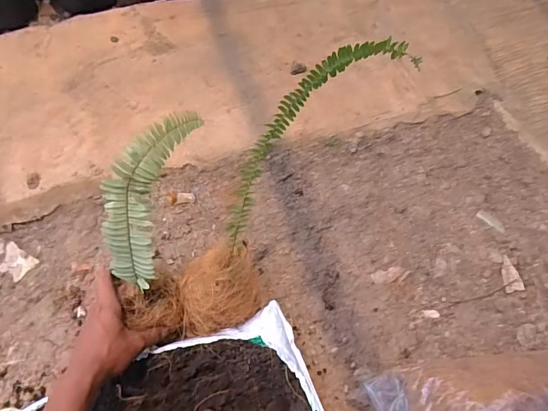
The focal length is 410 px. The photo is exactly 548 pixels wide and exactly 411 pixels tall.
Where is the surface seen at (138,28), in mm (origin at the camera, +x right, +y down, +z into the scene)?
(-284, -369, 857)

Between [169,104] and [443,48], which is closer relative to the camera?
[169,104]

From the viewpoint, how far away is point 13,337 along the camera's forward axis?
0.591 m

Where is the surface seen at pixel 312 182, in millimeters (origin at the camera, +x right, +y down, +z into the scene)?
(68, -41, 722)

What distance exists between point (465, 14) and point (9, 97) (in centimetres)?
100.3

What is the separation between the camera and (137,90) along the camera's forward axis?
30.78 inches

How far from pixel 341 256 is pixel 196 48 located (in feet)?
1.687

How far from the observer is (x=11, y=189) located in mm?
678

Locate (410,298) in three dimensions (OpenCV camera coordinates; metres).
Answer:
(0.209, 0.143, 0.628)

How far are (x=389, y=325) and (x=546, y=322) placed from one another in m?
0.232

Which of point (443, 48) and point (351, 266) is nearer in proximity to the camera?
point (351, 266)

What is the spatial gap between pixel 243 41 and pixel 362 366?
653mm

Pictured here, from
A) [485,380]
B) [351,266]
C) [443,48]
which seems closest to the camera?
[485,380]

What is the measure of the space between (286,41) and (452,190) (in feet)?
1.495

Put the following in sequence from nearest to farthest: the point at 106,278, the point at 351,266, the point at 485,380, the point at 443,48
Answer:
the point at 485,380 → the point at 106,278 → the point at 351,266 → the point at 443,48

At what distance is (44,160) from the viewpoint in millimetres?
702

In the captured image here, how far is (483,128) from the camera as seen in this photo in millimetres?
808

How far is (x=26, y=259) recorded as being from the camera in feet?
2.115

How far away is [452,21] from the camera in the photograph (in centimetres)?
95.5

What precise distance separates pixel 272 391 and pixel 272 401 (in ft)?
0.036

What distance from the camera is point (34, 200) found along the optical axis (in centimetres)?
67.3

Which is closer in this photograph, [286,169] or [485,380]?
[485,380]

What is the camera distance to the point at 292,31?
0.881 metres
